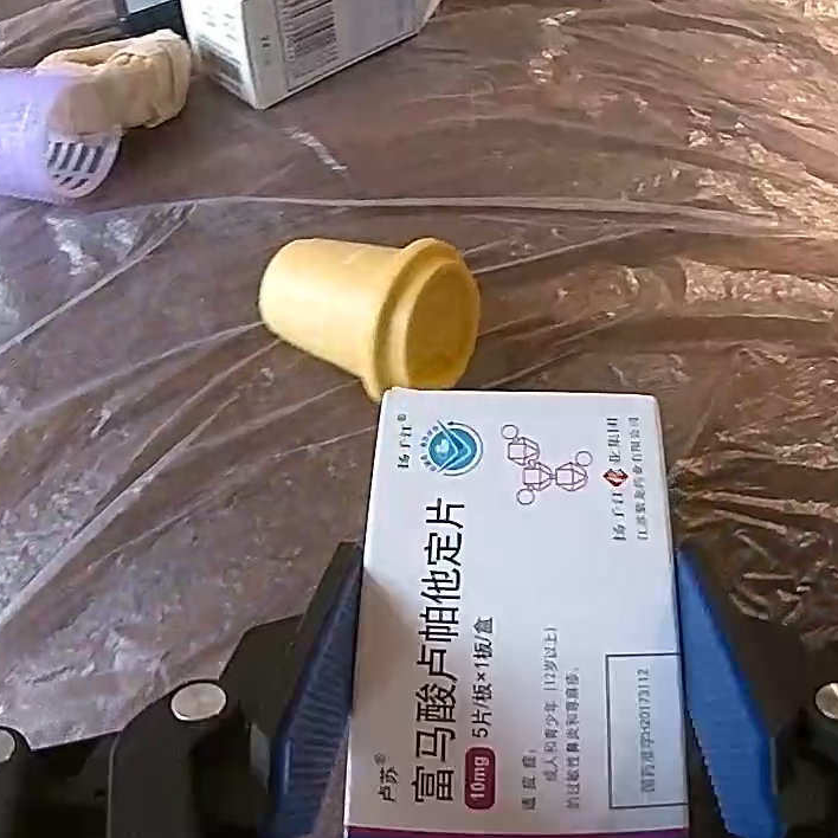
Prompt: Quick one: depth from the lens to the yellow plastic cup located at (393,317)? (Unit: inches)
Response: 5.4 inches.

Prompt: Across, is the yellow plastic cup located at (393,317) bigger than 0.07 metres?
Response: No.

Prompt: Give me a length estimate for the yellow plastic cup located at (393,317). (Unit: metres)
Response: 0.046 metres.

